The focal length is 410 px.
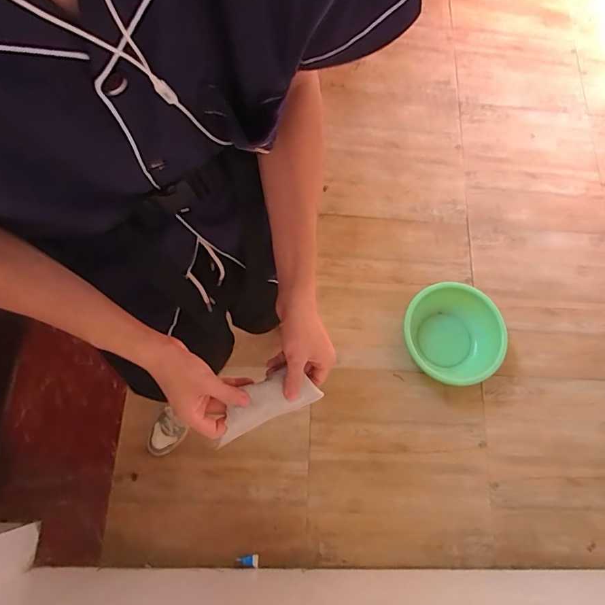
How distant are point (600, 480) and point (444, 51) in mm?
1731

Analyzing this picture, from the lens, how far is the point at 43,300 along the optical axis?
15.67 inches

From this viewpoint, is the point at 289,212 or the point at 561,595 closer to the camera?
the point at 289,212

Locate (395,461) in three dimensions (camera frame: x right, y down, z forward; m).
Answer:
(0.297, 0.511, 1.265)

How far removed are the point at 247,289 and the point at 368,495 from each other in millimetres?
916

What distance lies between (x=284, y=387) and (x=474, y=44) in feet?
6.26

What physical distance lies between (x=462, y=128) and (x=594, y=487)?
4.582ft

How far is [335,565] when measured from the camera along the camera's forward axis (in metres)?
1.14

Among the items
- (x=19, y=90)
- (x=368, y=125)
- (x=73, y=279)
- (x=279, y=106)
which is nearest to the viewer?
(x=19, y=90)

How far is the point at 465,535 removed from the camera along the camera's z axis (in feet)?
3.87

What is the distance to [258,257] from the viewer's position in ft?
1.83

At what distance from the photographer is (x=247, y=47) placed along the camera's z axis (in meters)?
0.26

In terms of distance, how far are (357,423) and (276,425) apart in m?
0.26

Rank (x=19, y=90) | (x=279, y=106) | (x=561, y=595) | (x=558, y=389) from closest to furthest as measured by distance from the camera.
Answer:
(x=19, y=90) → (x=279, y=106) → (x=561, y=595) → (x=558, y=389)

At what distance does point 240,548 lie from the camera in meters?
1.14

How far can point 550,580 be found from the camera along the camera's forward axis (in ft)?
3.65

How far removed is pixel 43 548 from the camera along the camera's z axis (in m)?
1.12

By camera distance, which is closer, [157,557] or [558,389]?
[157,557]

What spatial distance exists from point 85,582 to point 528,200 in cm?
195.2

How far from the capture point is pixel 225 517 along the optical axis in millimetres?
1179

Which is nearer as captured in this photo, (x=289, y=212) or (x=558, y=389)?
(x=289, y=212)

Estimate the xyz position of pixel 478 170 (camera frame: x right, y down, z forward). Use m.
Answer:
(0.691, -0.516, 1.595)

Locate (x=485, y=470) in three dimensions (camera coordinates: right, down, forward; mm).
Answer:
(586, 537, 1250)
